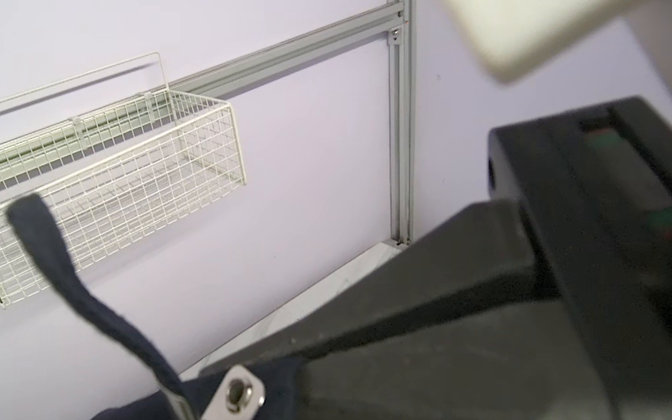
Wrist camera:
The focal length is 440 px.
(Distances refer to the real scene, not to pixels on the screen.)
(1) Kindly provide the distance between the spot at pixel (304, 391) and the spot at pixel (332, 40). Round it.
Solution: 0.68 metres.
(2) What's the camera's distance to the buckle at (235, 407)? Round it.
Solution: 0.09 metres.
(3) Which is further off, the spot at pixel (568, 122) or the spot at pixel (332, 40)?
Solution: The spot at pixel (332, 40).
(4) Next, the distance between the spot at pixel (492, 145) and the buckle at (235, 407). Round it.
Solution: 0.08 metres.
(5) Would the spot at pixel (43, 177) be more than 0.6 metres from the camera in this shot? Yes or no?
Solution: No.
(6) What distance separates the spot at pixel (375, 357) from the camera? Round it.
Solution: 0.08 metres.
